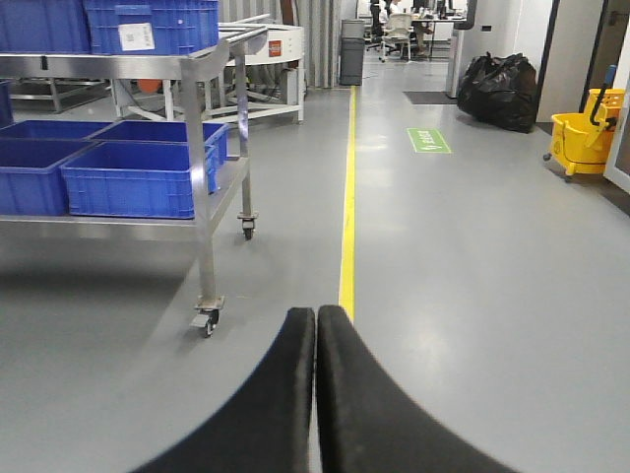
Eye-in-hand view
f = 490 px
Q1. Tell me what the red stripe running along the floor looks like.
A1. The stripe running along the floor is yellow, not red.

Q2. Identify the one closer to the camera: the spot at pixel [178, 271] or the yellow mop bucket @ [580, 144].
A2. The spot at pixel [178, 271]

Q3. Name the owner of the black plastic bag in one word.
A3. Unknown

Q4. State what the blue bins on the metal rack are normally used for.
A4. Storing and carrying items

Q5. Let me know the depth of the spot at pixel [106, 215]. Report lengths in m.
A5. About 1.59 m

